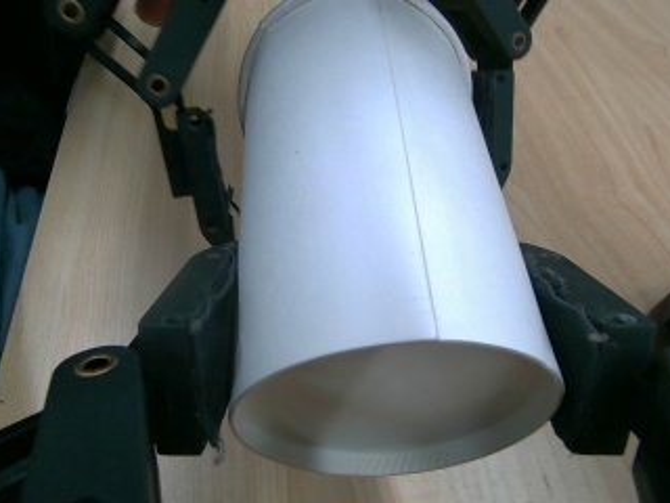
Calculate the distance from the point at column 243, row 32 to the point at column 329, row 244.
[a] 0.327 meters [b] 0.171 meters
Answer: a
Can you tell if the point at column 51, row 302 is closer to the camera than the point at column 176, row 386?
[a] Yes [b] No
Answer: b
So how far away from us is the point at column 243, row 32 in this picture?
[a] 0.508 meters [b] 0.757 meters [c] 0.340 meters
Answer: c
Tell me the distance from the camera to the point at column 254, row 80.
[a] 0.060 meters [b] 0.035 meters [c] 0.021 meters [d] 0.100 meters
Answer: d
